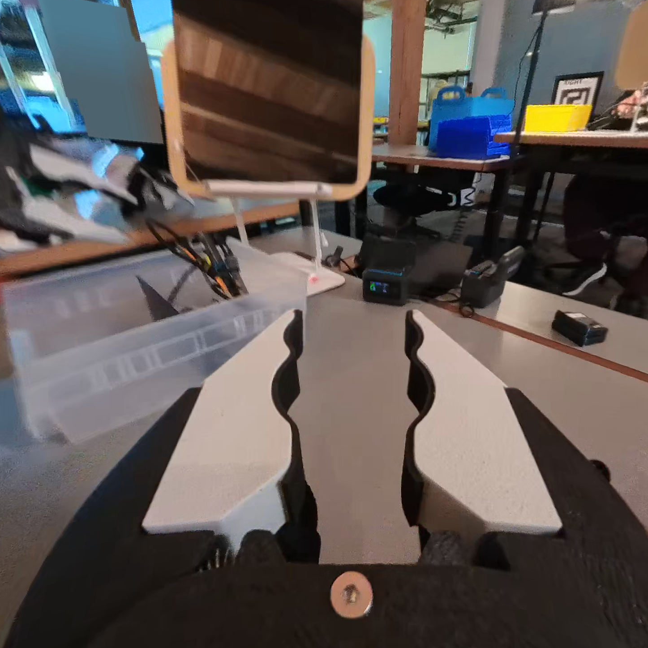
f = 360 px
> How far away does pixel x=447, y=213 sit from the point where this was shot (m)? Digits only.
3.08
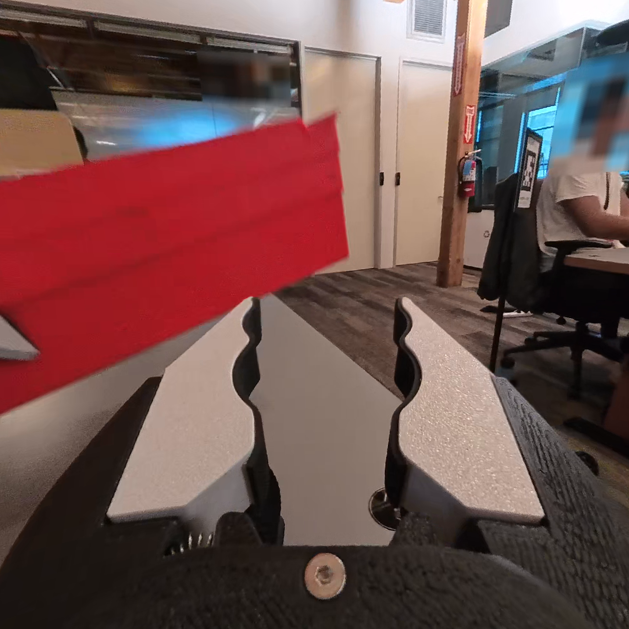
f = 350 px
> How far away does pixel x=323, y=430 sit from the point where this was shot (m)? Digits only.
0.30
